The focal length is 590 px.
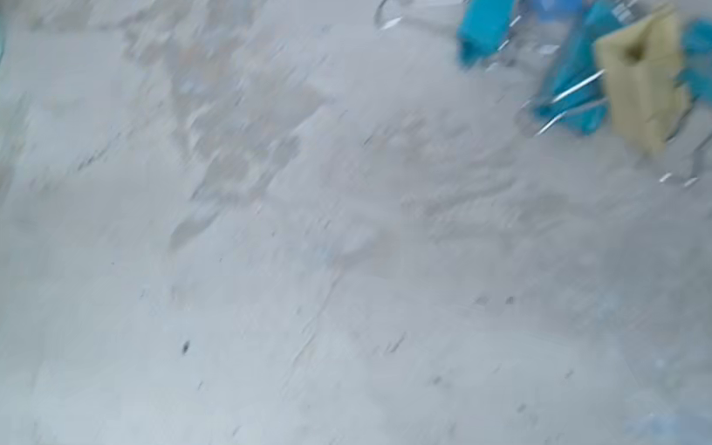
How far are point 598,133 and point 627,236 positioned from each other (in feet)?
0.144

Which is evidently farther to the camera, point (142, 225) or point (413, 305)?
point (142, 225)

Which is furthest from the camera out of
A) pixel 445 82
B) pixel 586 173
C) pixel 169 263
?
pixel 169 263

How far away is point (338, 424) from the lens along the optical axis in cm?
27.4

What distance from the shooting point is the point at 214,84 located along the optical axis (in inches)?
13.62

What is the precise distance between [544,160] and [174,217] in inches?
7.66

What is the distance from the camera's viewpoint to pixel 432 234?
284mm

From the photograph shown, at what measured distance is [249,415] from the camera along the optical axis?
0.941ft

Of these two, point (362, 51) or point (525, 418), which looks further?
point (362, 51)

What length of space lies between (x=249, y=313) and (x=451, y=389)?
0.335 ft

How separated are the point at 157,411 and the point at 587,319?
0.679 ft

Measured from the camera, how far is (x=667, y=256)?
256mm

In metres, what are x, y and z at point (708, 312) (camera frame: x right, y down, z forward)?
(0.126, 0.030, 0.248)

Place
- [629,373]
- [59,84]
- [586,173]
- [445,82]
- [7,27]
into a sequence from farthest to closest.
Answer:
[7,27]
[59,84]
[445,82]
[586,173]
[629,373]

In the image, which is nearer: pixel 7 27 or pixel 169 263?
pixel 169 263

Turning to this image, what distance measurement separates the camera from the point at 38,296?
0.345 meters

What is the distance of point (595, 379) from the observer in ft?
0.826

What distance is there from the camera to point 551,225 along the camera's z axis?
27.1cm

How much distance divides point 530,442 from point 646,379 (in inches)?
1.88

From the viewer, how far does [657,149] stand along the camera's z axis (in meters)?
0.267

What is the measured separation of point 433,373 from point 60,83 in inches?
12.27

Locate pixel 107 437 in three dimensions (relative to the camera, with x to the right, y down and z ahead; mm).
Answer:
(-135, 108, 306)

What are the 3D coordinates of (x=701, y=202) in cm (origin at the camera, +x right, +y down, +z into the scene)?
(13.1, -0.8, 25.7)
